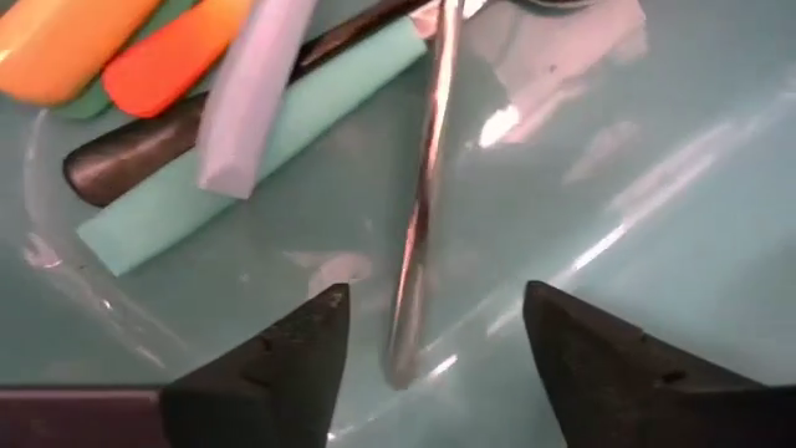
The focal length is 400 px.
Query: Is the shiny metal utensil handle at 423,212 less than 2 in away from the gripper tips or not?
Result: Yes.
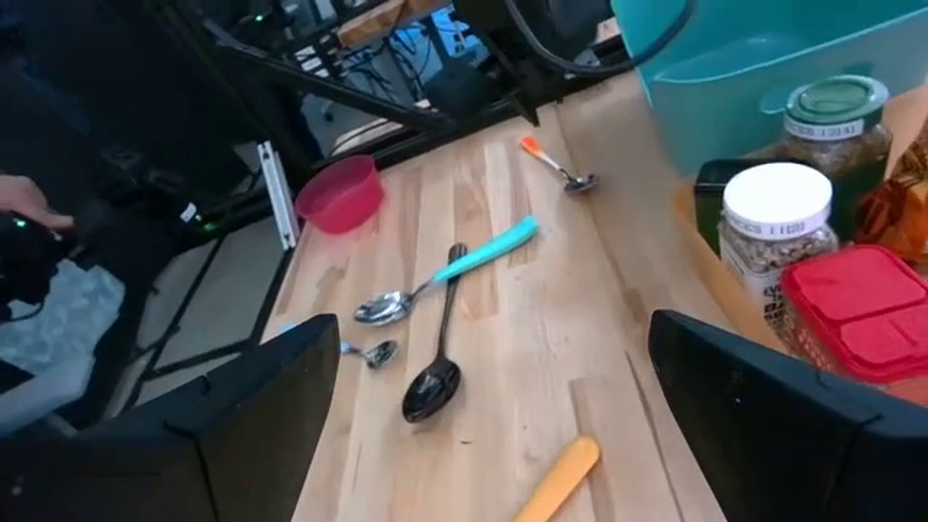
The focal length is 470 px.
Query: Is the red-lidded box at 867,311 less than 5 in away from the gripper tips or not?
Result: No.
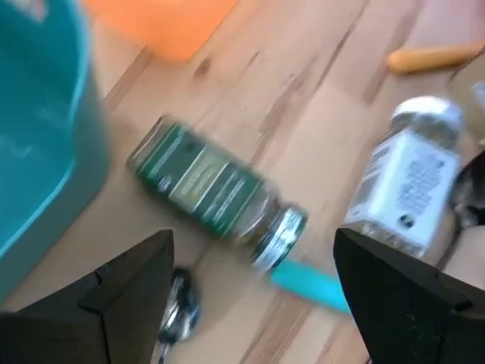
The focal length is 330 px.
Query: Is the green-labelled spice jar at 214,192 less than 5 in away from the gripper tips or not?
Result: Yes.
